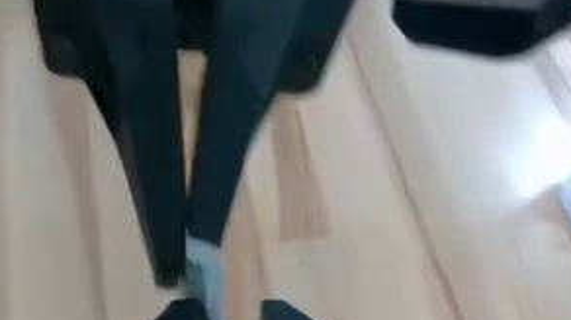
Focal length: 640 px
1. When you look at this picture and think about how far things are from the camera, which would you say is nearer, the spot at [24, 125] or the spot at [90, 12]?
The spot at [90, 12] is closer.
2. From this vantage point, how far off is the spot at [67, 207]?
Estimated at 32.3 cm.
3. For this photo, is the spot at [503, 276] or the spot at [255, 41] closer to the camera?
The spot at [255, 41].
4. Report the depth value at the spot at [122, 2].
Roughly 12.1 cm from the viewpoint.
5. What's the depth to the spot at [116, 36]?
Approximately 11.8 cm.
